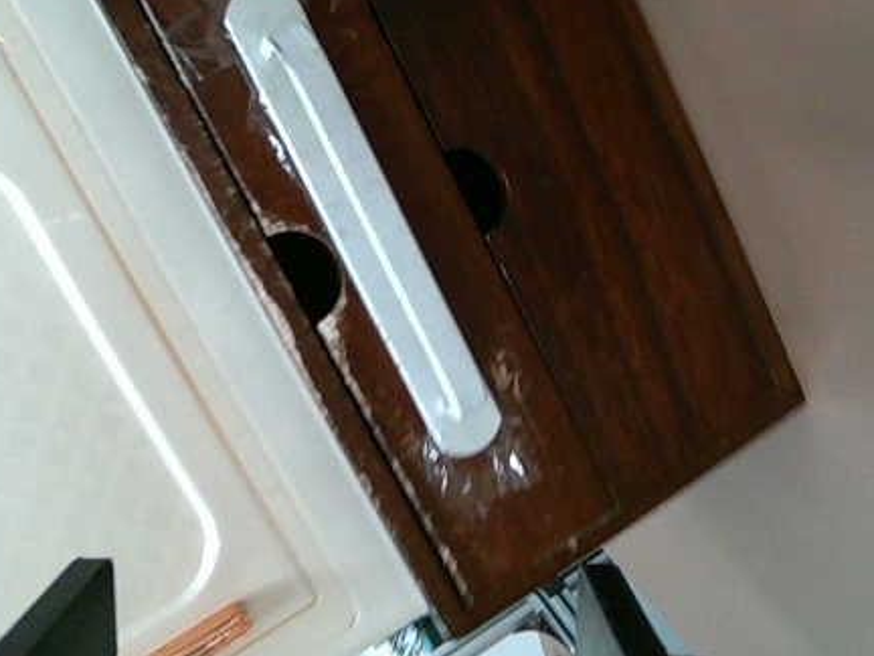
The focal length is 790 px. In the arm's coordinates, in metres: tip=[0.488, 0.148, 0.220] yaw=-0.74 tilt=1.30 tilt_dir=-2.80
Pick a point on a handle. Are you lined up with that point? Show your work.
Handle: pixel (353, 211)
Going straight down, the gripper lands: right of the image
Gap right in the image ~ -0.115 m
Gap up in the image ~ -0.107 m
Image right, in the arm's axes = (cos(yaw), sin(yaw)) = (cos(-0.74), sin(-0.74)) = (0.738, -0.674)
Image up, in the arm's axes = (-sin(yaw), cos(yaw)) = (0.674, 0.738)
Move = gap right * image right + gap up * image up = -0.115 * (0.738, -0.674) + (-0.107) * (0.674, 0.738) = (-0.157, -0.001) m
Target = tip + move = (0.488, 0.148) + (-0.157, -0.001) = (0.331, 0.147) m
Length of the move = sqrt((-0.157)**2 + (-0.001)**2) = 0.157 m
Lined up (within 0.02 m)? 0.157 >= 0.02, so no
